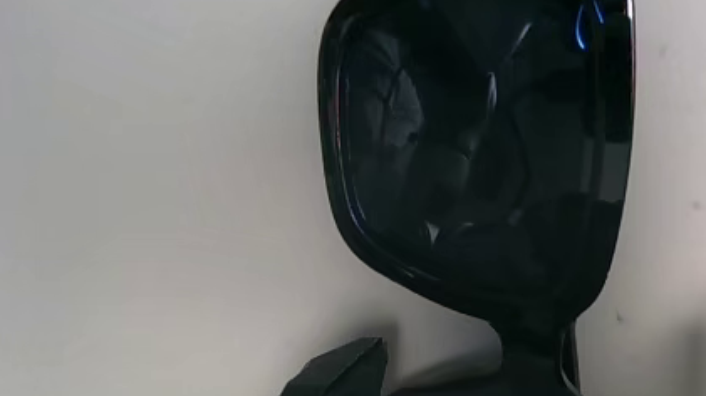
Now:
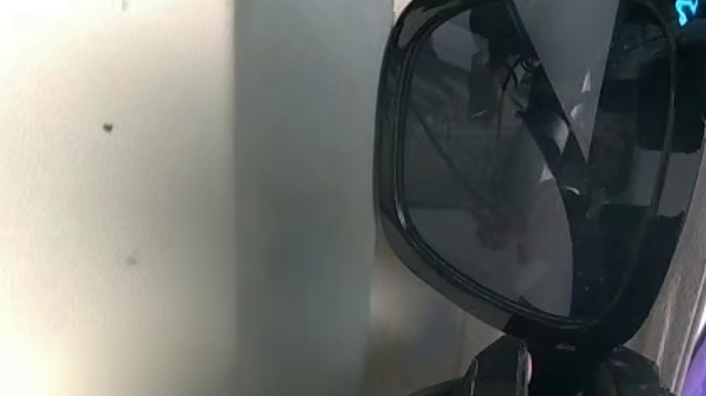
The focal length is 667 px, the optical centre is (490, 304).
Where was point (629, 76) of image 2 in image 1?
moved
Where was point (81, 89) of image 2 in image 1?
out of view
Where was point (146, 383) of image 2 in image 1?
out of view
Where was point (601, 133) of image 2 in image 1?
moved
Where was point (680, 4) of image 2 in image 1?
moved
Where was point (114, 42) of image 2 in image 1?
out of view
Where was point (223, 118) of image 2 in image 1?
out of view
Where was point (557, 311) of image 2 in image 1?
moved
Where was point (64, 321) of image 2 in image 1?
out of view
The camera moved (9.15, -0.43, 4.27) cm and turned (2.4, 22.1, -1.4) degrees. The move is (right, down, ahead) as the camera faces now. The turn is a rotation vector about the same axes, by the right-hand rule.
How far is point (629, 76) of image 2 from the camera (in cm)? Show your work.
Same point in image 1: it moved, so can't triangulate
Depth ≈ 10.1 cm
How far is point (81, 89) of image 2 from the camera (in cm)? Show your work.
Same point in image 1: out of view, so can't triangulate
Depth ≈ 11.1 cm
